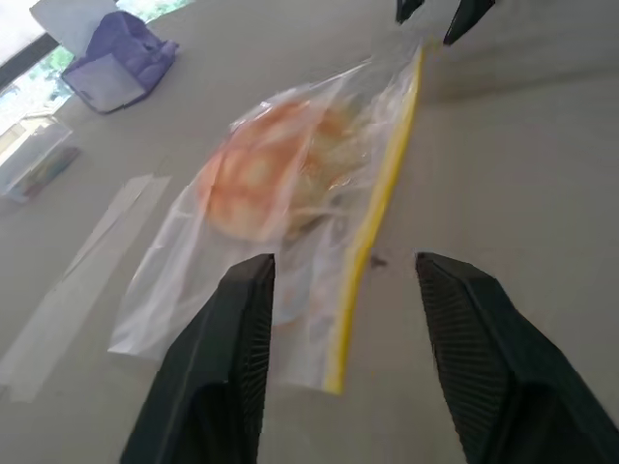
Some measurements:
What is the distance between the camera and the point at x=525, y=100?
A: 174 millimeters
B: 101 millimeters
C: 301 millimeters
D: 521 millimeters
A
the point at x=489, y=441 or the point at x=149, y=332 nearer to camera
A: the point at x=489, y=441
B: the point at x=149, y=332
A
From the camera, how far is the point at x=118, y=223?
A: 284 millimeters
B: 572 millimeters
A
